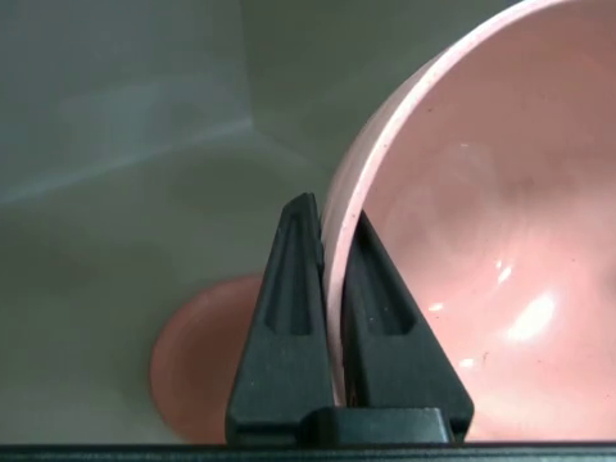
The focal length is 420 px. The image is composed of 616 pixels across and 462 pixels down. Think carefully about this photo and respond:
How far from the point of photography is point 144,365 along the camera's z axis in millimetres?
335

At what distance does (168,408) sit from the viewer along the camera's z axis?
0.285 metres

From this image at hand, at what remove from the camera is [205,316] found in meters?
0.347

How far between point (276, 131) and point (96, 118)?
0.235m

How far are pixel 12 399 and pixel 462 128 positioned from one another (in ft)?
1.161

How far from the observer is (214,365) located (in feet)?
1.060

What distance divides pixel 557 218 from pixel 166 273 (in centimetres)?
35.1

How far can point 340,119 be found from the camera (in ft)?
1.622

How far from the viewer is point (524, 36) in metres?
0.119

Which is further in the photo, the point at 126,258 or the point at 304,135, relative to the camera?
the point at 304,135

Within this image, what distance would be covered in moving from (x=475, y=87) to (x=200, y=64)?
50.9cm

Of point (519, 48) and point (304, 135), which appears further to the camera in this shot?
point (304, 135)

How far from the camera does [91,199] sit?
1.667 feet

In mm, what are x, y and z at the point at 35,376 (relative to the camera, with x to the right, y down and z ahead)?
(-214, 114, 319)

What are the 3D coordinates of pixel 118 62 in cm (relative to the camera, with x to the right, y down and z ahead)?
(-22.8, -20.3, 49.8)

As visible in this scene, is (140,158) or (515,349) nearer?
(515,349)

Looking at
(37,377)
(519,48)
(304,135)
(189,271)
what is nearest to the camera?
(519,48)

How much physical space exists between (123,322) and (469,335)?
12.08 inches

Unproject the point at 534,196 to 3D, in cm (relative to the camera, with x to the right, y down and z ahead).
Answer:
(8.8, -1.3, 16.6)

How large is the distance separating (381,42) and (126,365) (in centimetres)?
37.3

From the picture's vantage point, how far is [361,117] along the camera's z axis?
466 millimetres

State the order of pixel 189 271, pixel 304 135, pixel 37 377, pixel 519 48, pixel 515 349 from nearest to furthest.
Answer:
pixel 519 48 → pixel 515 349 → pixel 37 377 → pixel 189 271 → pixel 304 135

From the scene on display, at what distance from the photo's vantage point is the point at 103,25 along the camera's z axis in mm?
468
